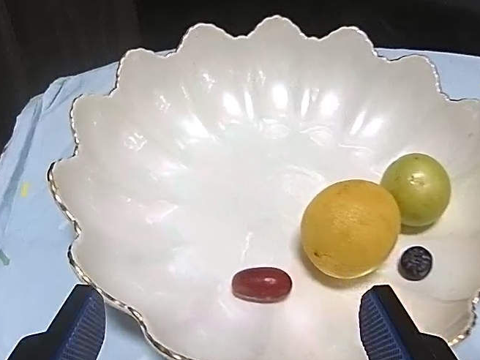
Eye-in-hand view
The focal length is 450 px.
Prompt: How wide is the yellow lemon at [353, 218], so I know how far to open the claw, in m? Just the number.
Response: 0.057

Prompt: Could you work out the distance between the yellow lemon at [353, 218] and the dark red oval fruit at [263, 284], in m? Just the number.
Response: 0.061

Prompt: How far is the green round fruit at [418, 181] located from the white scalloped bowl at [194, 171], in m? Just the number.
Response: 0.153

